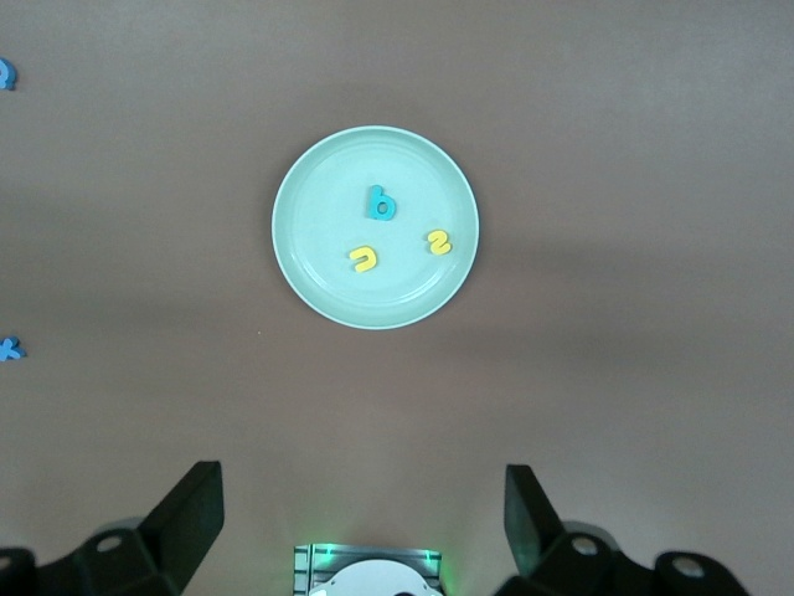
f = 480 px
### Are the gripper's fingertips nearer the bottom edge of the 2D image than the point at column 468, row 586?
No

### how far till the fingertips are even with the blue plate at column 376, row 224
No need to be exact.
33cm

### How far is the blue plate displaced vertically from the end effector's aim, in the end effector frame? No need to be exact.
Up by 10cm

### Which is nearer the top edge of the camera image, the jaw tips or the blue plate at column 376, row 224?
The blue plate at column 376, row 224

